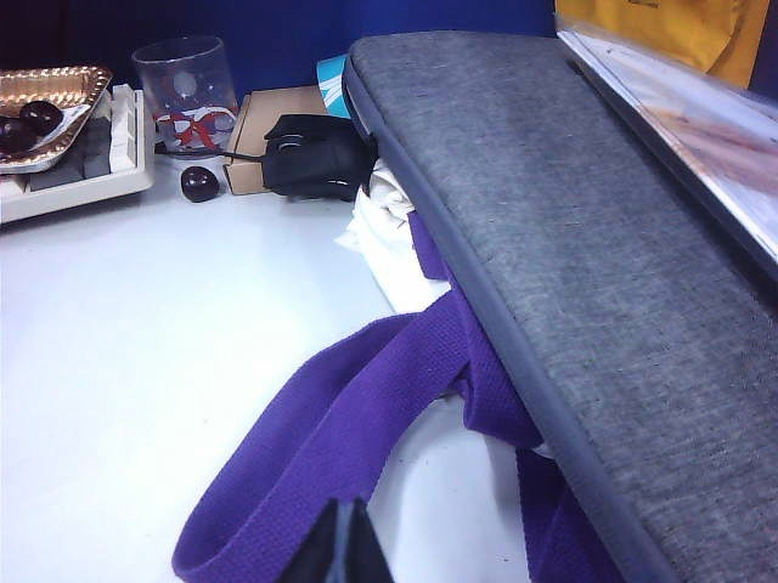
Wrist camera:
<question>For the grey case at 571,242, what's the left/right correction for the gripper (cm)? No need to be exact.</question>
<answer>Right: 8 centimetres</answer>
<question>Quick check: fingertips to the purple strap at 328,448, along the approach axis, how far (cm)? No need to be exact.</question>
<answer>Roughly 8 centimetres</answer>
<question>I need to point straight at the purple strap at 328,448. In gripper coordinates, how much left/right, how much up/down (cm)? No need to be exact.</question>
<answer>Left: 2 centimetres, then down: 8 centimetres</answer>
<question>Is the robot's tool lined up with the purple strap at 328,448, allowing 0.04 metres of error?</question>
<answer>No</answer>
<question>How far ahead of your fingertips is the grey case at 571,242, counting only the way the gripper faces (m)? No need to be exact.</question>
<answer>Roughly 0.14 metres</answer>
